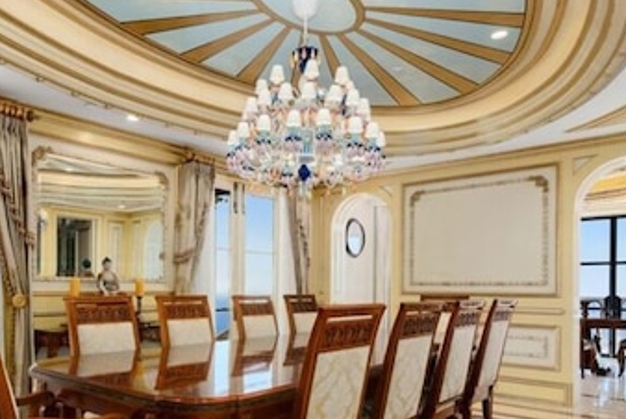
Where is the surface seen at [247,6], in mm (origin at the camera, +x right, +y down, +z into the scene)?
(-432, -1221, 3348)

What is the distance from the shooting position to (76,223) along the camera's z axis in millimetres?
4452

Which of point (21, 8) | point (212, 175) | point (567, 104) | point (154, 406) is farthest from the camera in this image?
point (212, 175)

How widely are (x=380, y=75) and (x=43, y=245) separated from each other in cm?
315

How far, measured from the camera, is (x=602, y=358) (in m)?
9.02

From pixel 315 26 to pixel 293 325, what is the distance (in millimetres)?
2203

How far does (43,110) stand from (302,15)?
2.31 meters

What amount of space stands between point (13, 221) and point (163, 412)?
2.78 m

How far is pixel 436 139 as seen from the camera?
5.70m

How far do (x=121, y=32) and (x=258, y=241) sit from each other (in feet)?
11.1

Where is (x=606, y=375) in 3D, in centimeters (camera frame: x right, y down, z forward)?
(384, 225, 728)

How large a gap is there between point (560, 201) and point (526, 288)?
3.11ft

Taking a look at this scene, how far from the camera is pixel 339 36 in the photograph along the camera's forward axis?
12.6ft

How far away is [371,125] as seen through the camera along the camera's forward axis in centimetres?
347

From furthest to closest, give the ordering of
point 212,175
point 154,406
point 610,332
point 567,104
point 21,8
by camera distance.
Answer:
point 610,332
point 212,175
point 567,104
point 21,8
point 154,406

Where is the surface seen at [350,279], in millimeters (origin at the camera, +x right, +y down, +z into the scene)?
(557, 1138, 8338)

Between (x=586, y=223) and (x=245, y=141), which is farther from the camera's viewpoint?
(x=586, y=223)

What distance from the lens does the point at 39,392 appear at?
218cm

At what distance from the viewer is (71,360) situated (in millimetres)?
2457

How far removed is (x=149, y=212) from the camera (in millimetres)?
5124

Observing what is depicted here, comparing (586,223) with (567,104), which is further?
(586,223)

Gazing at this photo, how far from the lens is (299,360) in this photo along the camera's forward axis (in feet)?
8.96
